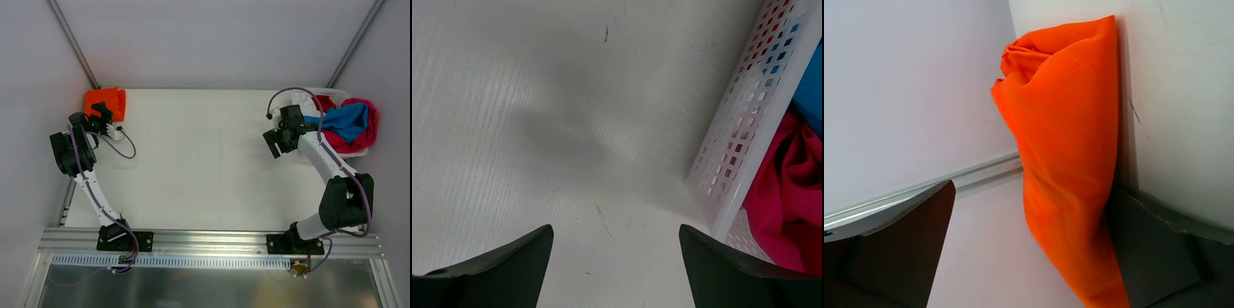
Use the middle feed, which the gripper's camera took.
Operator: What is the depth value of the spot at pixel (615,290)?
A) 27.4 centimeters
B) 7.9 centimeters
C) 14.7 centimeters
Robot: A)
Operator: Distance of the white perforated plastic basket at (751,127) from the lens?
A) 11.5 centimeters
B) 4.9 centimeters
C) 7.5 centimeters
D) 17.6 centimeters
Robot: D)
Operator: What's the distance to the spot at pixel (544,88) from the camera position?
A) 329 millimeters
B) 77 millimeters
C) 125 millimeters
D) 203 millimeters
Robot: D)
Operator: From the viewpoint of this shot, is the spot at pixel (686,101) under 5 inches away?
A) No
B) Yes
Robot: A)
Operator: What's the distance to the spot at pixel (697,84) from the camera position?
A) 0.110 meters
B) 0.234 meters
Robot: B)
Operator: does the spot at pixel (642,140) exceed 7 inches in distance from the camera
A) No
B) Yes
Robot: B)
